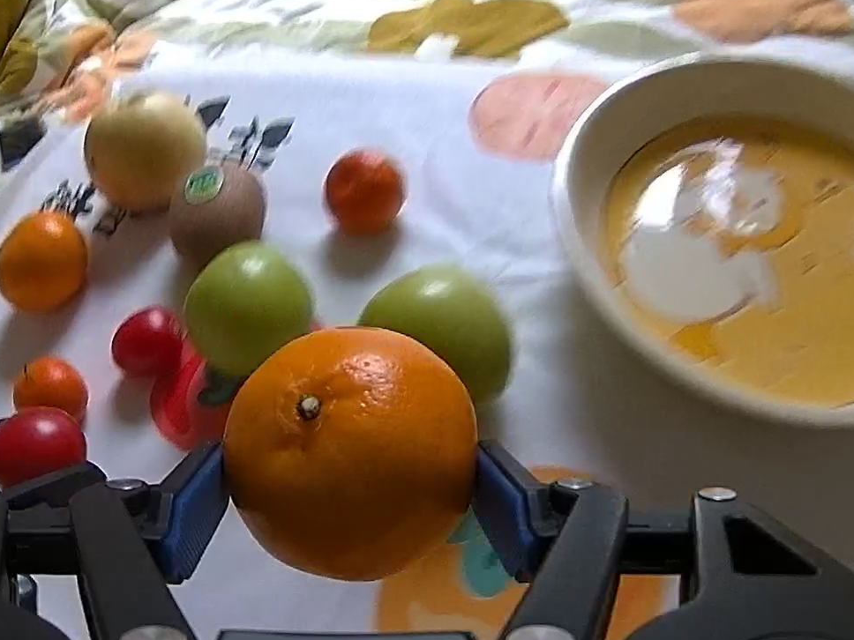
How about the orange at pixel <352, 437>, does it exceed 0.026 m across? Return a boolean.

True

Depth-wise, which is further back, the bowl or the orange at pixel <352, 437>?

The bowl

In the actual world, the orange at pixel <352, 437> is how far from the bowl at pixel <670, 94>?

About 0.26 m

